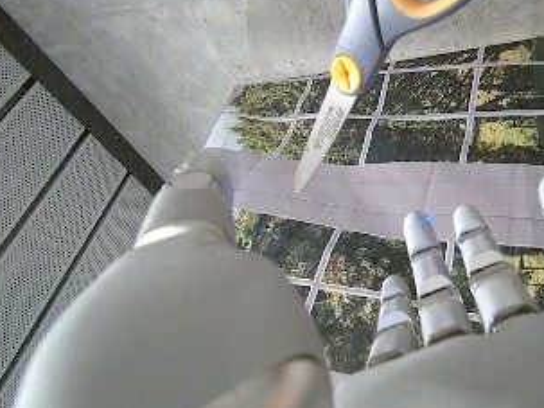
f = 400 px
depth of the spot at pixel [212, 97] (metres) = 1.35
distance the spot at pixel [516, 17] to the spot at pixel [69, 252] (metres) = 1.47
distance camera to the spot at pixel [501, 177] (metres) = 0.61
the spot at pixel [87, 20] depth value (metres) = 1.31
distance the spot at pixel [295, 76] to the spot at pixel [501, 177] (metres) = 0.61
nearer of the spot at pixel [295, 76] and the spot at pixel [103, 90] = spot at pixel [295, 76]
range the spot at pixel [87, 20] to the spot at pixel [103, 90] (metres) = 0.26
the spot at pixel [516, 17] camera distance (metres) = 0.78
